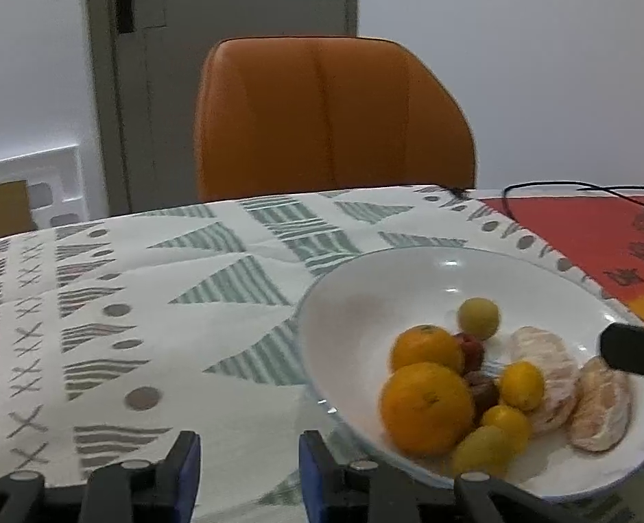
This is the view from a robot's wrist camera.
Measured from the camera, the white plate near (346, 316) sits behind the small yellow-orange citrus near (522, 386) by 6.1 cm.
From the viewpoint of this photo, point (163, 254) is 38.4 cm away.
Going straight from the patterned cloth near (51, 330) to the small yellow-orange citrus near (522, 386) covers 27.7 cm.
The segment joining the white plate near (346, 316) and point (88, 341) has a length of 15.2 cm.
Looking through the camera, point (460, 303) is about 32.2 cm away.
